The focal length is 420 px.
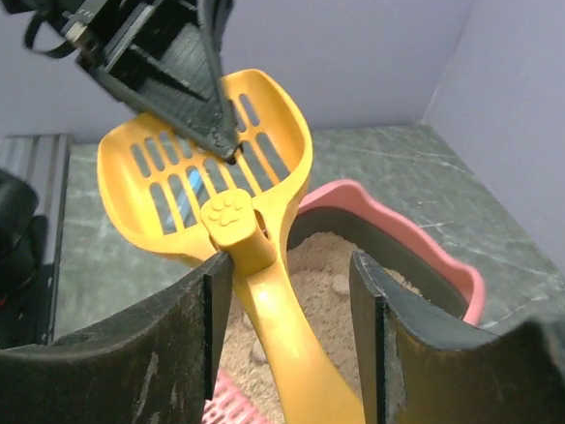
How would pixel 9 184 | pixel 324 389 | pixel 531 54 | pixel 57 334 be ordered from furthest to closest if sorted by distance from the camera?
pixel 531 54 → pixel 57 334 → pixel 9 184 → pixel 324 389

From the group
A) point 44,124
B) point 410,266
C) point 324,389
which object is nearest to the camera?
point 324,389

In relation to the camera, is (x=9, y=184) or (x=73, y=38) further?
(x=9, y=184)

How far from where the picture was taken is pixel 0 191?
1.396 ft

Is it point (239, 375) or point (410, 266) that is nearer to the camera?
point (239, 375)

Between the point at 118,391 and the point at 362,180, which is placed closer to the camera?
the point at 118,391

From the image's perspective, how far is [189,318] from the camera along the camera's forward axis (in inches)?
3.84

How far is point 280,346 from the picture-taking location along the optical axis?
0.475 feet

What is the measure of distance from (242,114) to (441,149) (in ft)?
2.264

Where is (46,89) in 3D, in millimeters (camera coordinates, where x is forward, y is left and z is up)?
(659, 360, 188)

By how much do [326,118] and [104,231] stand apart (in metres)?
0.476

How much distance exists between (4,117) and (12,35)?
0.459ft

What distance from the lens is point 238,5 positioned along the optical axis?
645 mm

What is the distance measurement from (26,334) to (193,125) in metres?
0.368

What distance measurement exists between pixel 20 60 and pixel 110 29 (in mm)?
491

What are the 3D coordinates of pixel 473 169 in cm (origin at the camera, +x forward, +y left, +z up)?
(79.3, -37.1, 8.2)

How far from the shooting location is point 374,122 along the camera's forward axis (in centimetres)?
89.2

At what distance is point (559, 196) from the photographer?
622mm

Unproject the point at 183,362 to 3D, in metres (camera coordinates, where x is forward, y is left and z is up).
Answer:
(0.092, 0.021, -0.032)

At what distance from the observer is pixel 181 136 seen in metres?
0.235

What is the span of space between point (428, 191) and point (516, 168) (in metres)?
0.152

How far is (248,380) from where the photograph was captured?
1.460ft

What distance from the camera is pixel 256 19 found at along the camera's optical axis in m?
0.669
